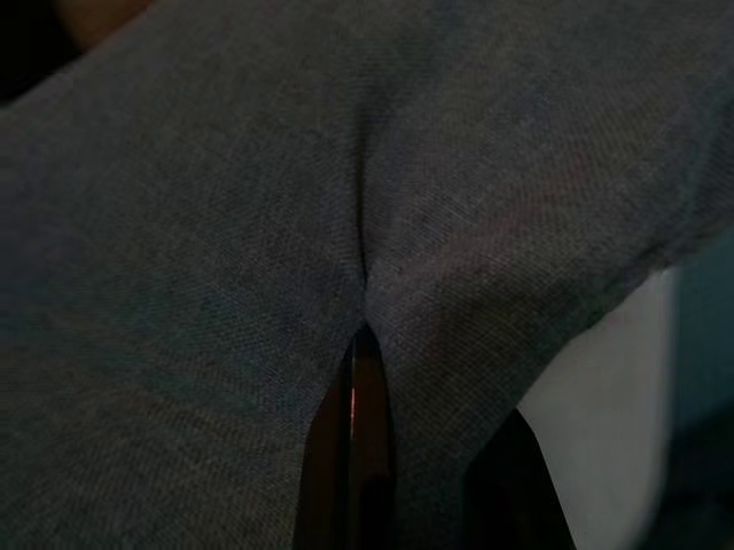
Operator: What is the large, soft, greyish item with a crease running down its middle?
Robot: It is a piece of cloth.
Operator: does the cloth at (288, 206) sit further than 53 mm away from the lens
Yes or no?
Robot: yes
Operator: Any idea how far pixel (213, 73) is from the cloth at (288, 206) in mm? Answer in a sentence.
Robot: It comes to 46 mm.
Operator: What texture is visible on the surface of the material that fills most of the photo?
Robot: The material has a fine woven texture.
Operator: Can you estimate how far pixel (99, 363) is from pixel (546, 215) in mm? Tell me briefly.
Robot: Around 104 mm.
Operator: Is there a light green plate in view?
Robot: No, there is not.
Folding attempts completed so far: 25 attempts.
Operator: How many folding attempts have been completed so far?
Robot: A total of 25 attempts have been completed so far.
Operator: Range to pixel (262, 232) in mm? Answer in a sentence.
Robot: It's roughly 109 mm from the lens.
